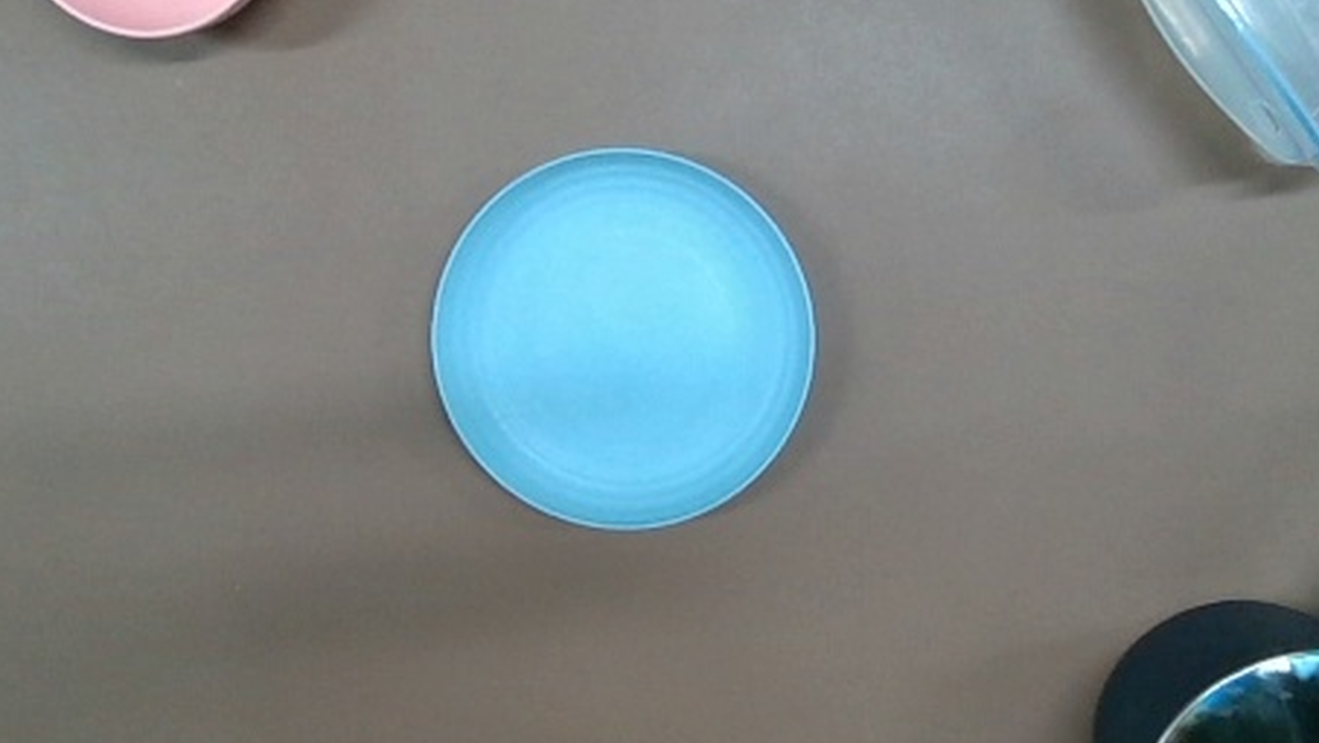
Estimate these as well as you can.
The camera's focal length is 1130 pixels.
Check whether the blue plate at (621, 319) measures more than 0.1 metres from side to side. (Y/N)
Y
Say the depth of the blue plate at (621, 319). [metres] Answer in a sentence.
The distance from the camera to the blue plate at (621, 319) is 0.607 metres.
